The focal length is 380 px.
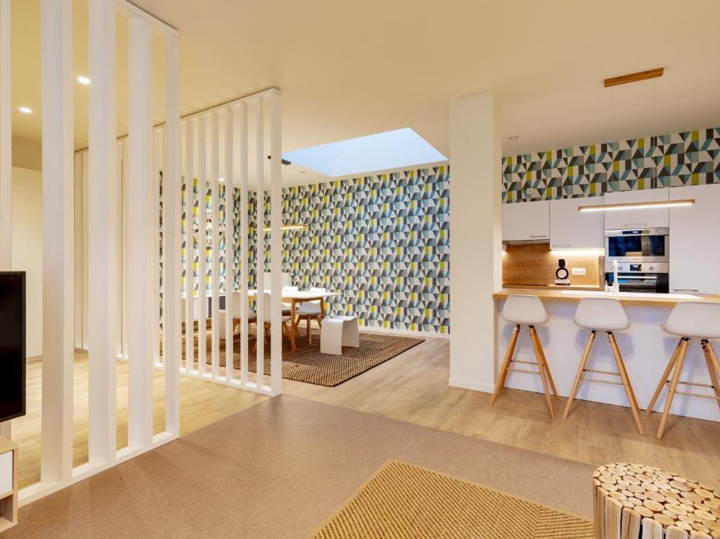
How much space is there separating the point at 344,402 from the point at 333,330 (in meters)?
1.79

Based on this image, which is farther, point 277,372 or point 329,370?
point 329,370

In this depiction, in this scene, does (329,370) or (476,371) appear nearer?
(476,371)

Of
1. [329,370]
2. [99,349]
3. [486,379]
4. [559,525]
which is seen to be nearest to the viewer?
[559,525]

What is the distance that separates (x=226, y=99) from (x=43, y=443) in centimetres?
316

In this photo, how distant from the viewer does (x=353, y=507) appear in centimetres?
192

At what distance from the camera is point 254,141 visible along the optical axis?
5.03m

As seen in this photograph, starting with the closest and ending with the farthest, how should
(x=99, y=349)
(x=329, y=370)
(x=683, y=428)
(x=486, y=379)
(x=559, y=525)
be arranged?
1. (x=559, y=525)
2. (x=99, y=349)
3. (x=683, y=428)
4. (x=486, y=379)
5. (x=329, y=370)

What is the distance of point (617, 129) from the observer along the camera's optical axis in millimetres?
4636

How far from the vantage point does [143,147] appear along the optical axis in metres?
2.54

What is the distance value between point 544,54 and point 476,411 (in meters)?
2.89

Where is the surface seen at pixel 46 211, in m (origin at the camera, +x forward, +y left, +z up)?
(2.13, 1.72, 0.32)

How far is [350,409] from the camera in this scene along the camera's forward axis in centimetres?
324

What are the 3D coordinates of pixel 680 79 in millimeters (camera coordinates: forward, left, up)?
(3343, -2838, 1681)

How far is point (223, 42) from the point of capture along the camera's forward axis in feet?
9.40

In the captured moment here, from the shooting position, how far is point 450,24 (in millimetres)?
2599

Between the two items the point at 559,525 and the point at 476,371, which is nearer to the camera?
the point at 559,525

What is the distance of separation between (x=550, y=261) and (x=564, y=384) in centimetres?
246

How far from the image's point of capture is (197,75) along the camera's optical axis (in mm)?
3351

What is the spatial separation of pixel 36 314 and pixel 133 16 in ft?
12.3

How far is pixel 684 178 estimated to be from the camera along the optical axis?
15.4 ft

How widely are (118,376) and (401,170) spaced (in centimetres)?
498

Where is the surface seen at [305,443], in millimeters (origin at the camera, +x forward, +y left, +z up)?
(2620, 370, -1189)
